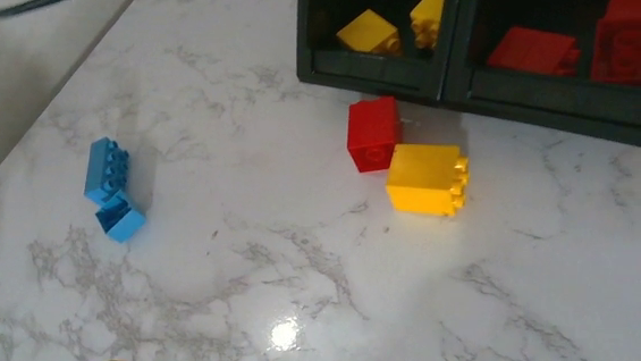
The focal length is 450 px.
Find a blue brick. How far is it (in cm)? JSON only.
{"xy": [108, 170], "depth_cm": 40.6}
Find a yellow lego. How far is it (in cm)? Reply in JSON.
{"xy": [428, 177], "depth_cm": 26.4}
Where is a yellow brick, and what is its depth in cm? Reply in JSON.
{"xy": [370, 34], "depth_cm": 33.6}
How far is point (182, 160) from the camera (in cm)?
41.2
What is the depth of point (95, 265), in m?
0.395
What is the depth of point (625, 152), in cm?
25.3
